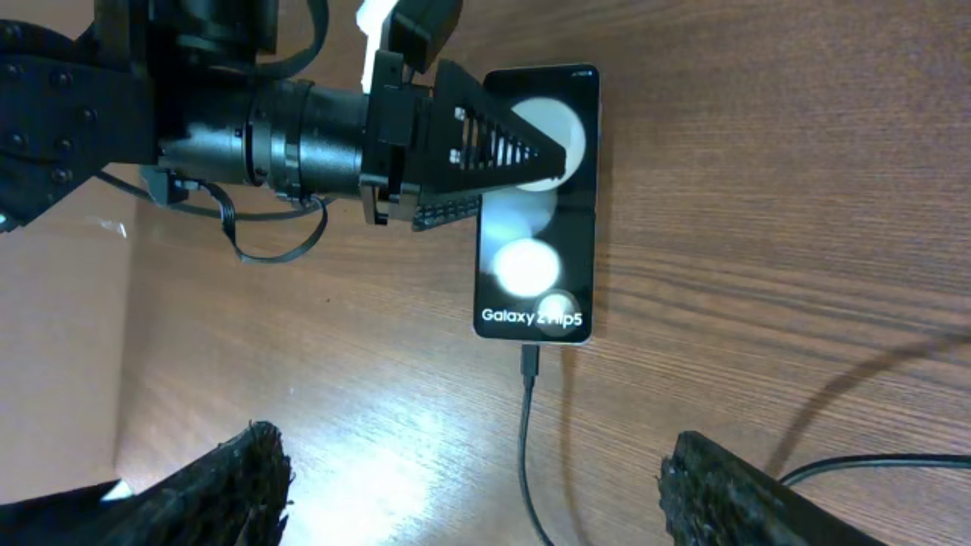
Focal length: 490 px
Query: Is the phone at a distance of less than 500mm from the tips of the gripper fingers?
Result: yes
